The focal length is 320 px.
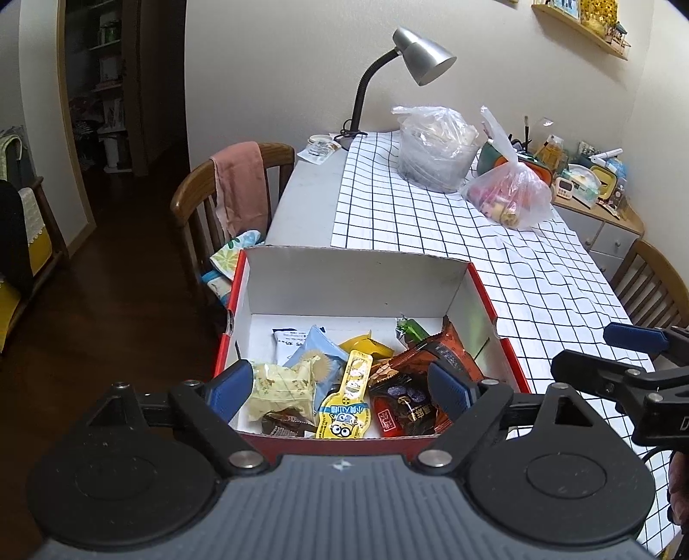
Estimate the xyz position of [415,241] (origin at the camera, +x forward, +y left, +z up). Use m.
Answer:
(0.590, -0.141, 0.086)

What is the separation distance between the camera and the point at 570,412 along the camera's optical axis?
0.230ft

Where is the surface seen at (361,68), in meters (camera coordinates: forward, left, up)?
(0.885, -0.067, 0.721)

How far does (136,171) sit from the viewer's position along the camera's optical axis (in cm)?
219.4

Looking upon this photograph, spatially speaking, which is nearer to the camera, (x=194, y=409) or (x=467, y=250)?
(x=194, y=409)

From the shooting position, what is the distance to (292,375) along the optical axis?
0.293m

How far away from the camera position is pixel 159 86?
1975mm

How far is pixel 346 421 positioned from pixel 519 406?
0.248m

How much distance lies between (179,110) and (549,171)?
9.861 ft

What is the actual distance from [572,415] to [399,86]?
1124mm

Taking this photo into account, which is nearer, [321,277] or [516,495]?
[516,495]

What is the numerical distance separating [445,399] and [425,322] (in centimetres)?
33.2

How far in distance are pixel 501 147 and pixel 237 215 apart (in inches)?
26.77

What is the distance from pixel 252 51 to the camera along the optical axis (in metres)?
0.835

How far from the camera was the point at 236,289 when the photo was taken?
30.4 centimetres

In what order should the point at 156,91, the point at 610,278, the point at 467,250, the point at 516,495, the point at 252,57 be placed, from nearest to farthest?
the point at 516,495 < the point at 467,250 < the point at 252,57 < the point at 610,278 < the point at 156,91

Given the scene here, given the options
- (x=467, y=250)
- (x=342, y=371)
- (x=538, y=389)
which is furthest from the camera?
(x=467, y=250)

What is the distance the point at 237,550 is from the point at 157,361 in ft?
4.221

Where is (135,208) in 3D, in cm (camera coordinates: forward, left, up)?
(184.9, 142.0, 54.2)

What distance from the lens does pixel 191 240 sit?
0.668 m

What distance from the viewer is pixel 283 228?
0.568 meters

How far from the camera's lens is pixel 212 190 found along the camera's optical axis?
717 millimetres

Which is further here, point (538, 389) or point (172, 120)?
point (172, 120)
